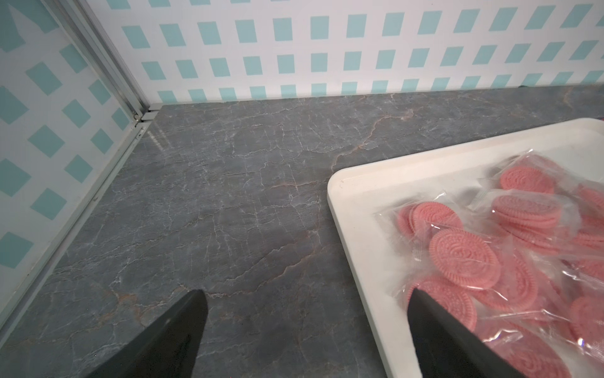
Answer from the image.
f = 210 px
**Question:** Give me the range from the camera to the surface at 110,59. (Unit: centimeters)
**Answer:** approx. 34.1 centimeters

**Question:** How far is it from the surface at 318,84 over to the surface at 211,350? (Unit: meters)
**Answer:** approx. 0.400 meters

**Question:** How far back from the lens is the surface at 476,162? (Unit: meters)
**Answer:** approx. 0.270 meters

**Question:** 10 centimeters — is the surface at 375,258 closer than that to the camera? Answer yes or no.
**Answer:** no

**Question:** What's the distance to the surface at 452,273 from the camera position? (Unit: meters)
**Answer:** approx. 0.160 meters

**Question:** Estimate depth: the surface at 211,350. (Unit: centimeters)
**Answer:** approx. 16.5 centimeters

